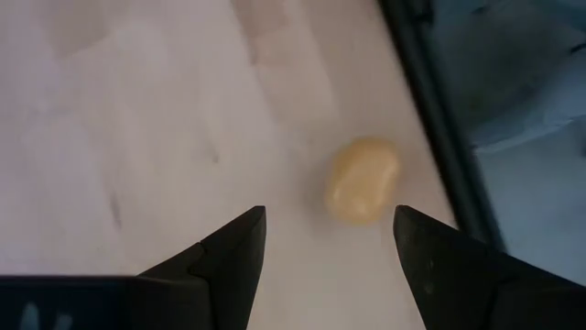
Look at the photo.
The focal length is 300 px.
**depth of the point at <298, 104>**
In this image, the depth of the point at <298, 104> is roughly 7.6 inches.

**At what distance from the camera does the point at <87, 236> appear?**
In this image, the depth of the point at <87, 236> is roughly 8.0 inches.

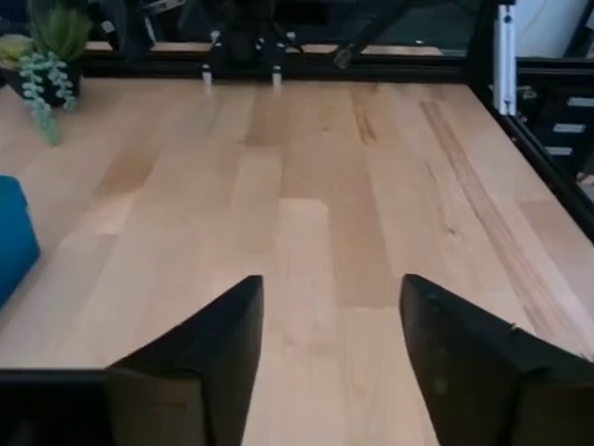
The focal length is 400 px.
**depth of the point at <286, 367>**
In this image, the depth of the point at <286, 367> is roughly 10.0 inches.

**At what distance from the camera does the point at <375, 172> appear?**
In this image, the depth of the point at <375, 172> is roughly 16.9 inches.

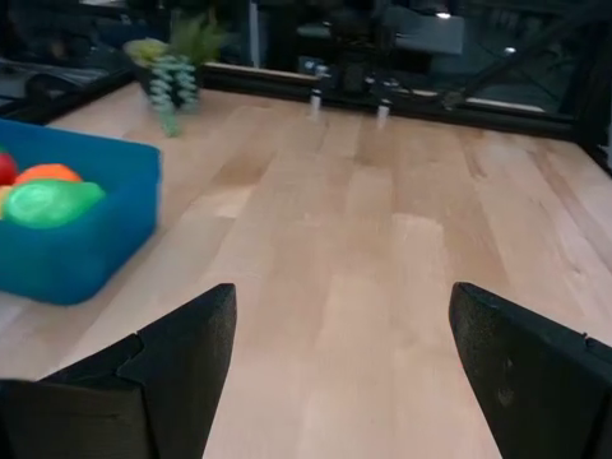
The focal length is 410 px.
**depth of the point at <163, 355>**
In this image, the depth of the point at <163, 355> is roughly 2.7 inches.

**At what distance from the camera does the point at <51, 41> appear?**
In this image, the depth of the point at <51, 41> is roughly 124.6 inches.

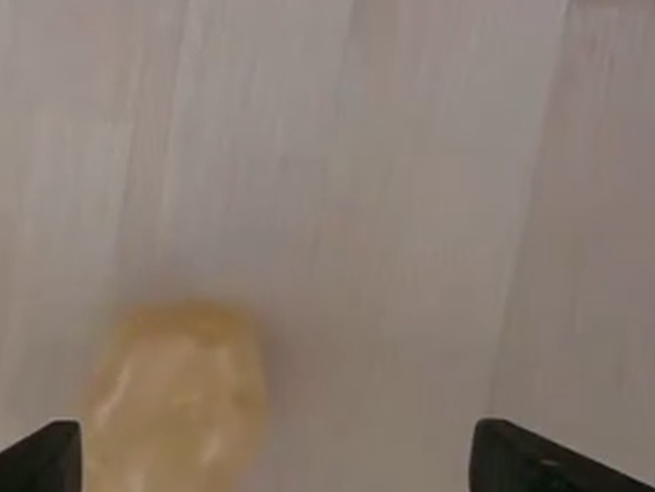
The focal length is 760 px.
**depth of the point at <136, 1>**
In this image, the depth of the point at <136, 1> is roughly 6.1 inches.

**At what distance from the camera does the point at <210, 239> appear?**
In this image, the depth of the point at <210, 239> is roughly 6.0 inches.

